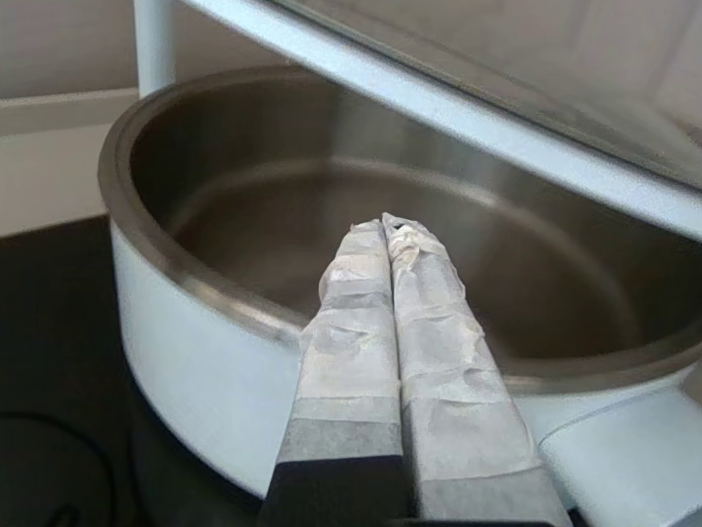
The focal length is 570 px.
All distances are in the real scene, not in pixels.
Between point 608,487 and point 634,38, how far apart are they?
0.363 meters

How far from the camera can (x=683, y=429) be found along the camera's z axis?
20.1cm

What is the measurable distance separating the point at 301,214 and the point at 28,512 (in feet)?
0.855

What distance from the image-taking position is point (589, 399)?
194mm

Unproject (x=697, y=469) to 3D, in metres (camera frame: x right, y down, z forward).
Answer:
(0.114, 0.068, 0.186)

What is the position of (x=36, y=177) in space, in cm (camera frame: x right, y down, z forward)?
(-25.6, -7.0, 45.3)

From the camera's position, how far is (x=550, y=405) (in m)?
0.191

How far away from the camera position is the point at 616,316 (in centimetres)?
34.0

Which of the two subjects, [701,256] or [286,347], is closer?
[286,347]

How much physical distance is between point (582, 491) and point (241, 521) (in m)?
0.141

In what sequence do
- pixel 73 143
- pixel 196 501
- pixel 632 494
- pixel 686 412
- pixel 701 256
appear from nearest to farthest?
1. pixel 632 494
2. pixel 686 412
3. pixel 196 501
4. pixel 701 256
5. pixel 73 143

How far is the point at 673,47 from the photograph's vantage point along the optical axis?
0.402 metres

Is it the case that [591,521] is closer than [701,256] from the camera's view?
Yes

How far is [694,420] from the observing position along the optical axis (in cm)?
20.7

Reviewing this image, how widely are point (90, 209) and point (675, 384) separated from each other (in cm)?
39.2

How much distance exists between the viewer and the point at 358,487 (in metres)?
0.070

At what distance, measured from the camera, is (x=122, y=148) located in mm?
285
